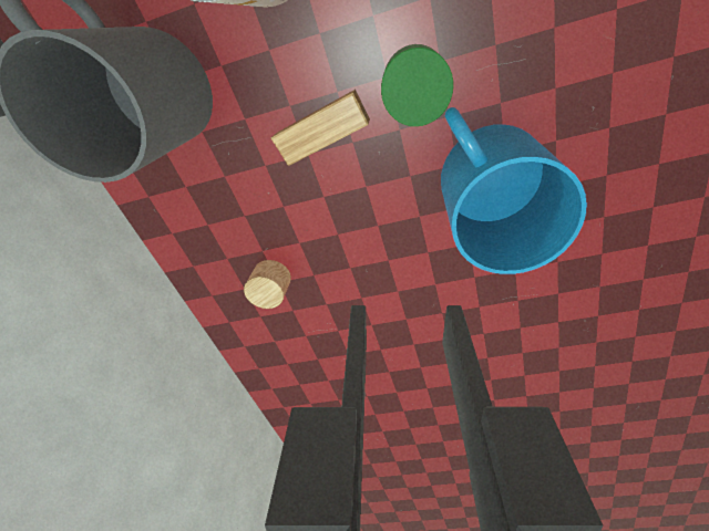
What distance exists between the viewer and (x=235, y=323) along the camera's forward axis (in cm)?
45.6

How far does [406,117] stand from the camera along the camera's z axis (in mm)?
266

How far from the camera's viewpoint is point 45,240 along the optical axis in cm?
60.5

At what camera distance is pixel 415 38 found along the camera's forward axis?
274mm

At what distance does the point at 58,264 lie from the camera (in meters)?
0.615

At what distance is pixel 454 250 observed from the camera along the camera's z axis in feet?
1.212

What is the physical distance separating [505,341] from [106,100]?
1.483 feet

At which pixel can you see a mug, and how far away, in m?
(509, 199), 0.330 m

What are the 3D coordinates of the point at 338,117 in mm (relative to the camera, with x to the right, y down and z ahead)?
(-11, -115, 292)

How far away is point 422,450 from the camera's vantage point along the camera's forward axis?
569 millimetres

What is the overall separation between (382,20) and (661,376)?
1.651 feet

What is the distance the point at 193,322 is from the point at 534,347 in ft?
2.409

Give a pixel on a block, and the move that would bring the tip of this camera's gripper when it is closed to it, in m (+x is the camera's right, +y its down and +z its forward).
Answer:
(321,127), offset (-0.043, -0.130, 0.164)

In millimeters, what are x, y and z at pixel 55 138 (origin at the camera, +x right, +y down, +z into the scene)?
(-199, -85, 264)

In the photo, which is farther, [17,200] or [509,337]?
[17,200]

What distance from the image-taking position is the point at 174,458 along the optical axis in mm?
753

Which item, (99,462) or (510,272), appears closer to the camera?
(510,272)

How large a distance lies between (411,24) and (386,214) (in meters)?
0.153

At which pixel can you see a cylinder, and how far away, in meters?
(417, 85), 0.254 meters

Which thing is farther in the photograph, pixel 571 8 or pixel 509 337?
pixel 509 337
